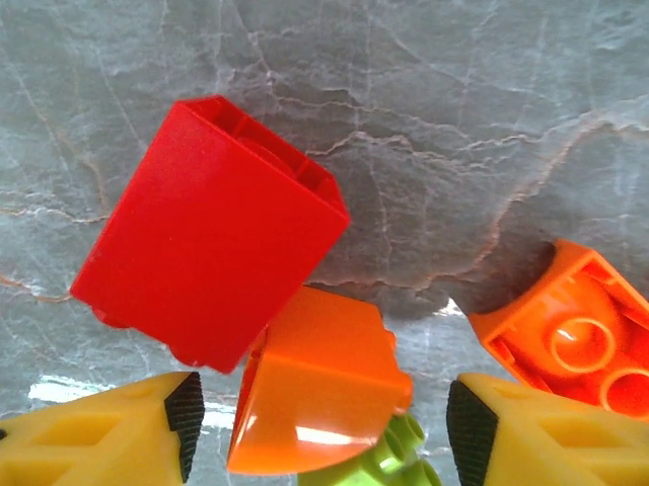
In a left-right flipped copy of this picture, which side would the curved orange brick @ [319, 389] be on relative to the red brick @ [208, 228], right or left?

Left

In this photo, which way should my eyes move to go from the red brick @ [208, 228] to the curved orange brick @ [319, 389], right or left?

Right

